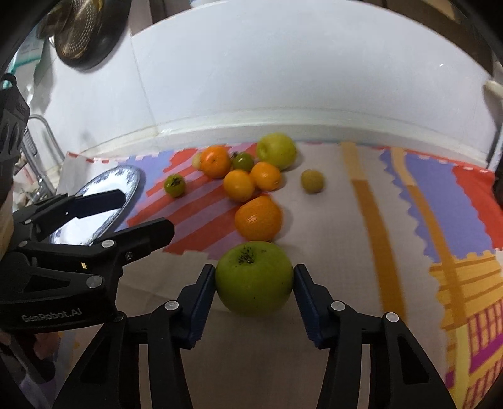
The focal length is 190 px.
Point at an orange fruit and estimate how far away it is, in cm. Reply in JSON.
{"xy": [259, 219], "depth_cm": 15.1}
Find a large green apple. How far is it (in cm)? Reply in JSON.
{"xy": [254, 277], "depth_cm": 9.7}
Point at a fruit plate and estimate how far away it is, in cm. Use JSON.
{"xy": [114, 178], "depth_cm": 29.2}
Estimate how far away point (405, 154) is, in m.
0.23
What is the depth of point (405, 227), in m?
0.16
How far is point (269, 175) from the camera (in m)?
0.20
